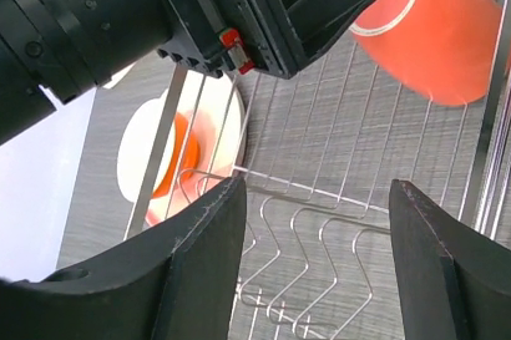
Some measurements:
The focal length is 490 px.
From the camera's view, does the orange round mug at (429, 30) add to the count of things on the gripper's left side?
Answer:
no
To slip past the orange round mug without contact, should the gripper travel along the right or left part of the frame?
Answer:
left
